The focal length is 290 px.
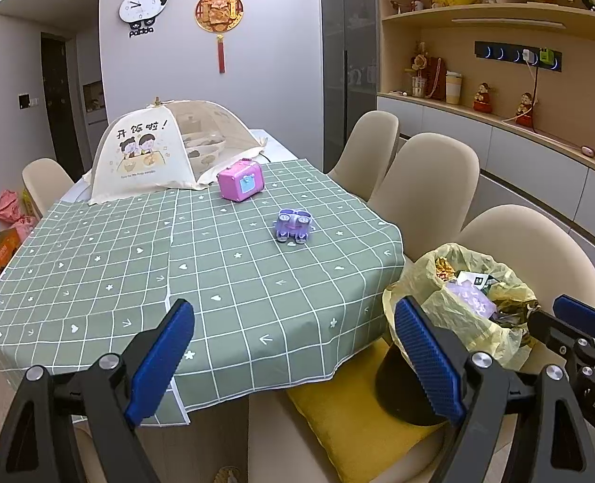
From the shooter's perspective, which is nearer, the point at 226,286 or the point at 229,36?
the point at 226,286

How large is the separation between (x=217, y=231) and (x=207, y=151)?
48.7 centimetres

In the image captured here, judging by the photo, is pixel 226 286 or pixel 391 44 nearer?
pixel 226 286

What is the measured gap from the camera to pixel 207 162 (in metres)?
0.85

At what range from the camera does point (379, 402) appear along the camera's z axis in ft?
1.52

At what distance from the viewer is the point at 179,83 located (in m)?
1.86

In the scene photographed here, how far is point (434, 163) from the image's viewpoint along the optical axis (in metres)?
0.87

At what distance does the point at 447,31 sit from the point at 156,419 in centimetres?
186.4

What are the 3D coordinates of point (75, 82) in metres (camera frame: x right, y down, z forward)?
(-3.333, -2.335, 2.871)

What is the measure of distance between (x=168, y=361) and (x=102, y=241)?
597 mm

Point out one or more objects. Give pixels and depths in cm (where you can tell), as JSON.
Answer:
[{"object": "panda clock", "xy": [143, 3], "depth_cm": 137.4}, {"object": "tabletop", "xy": [117, 285], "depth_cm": 42.7}, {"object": "mesh food cover", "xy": [154, 148]}]

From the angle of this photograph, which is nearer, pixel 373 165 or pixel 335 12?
pixel 373 165

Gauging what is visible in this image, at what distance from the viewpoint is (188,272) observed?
0.46m

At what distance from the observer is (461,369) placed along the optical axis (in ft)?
0.24

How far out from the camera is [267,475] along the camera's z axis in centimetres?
43.8

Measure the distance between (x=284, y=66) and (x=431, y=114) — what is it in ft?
4.68

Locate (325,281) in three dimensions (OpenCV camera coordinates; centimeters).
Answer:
(4.3, 6.1, 44.4)

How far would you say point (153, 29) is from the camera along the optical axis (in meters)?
1.55
